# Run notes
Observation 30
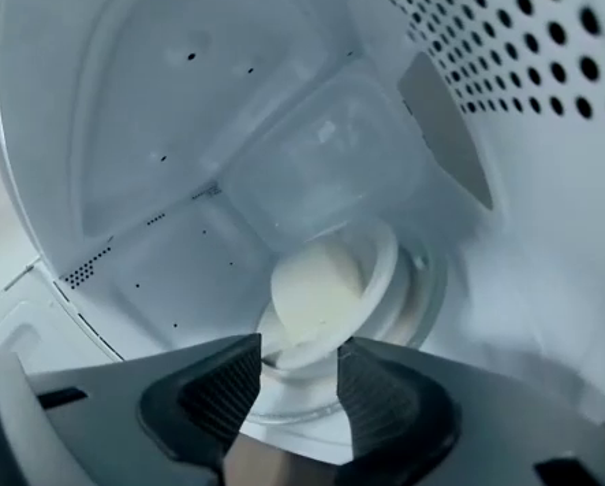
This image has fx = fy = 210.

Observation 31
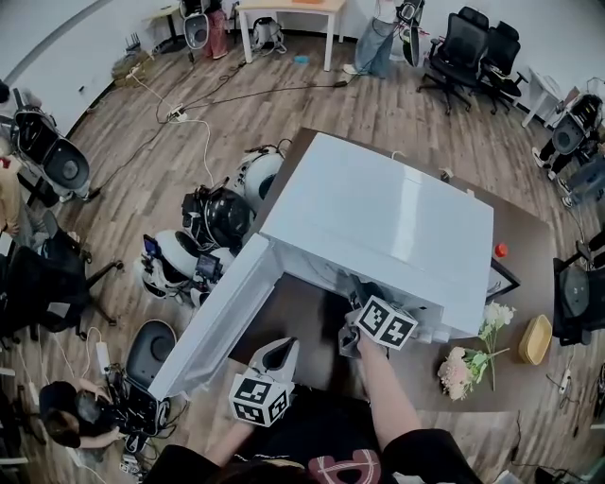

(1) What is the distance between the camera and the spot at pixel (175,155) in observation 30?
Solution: 184 mm
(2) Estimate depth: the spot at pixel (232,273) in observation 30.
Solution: 305 mm
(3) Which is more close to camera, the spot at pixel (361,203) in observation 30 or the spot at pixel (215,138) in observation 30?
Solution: the spot at pixel (215,138) in observation 30
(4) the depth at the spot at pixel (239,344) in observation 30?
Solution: 85 mm
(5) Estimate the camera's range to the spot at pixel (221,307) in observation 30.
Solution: 264 mm
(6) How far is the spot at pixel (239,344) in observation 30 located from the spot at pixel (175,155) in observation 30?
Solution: 198 mm
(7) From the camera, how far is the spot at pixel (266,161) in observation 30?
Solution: 285 mm
